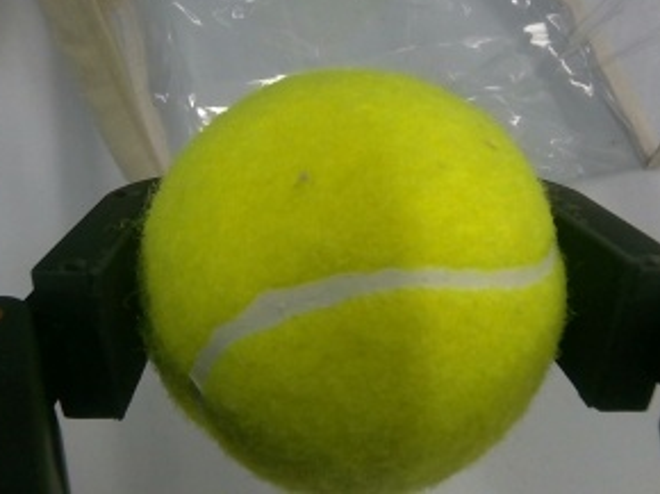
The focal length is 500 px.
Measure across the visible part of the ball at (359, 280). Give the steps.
Physical span ~ 6.2 cm
Endpoints: (142, 280), (563, 280)
Apparent span = 563 - 142 = 421 px
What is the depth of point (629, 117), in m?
0.262
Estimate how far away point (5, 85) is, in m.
0.277
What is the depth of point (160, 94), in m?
0.274
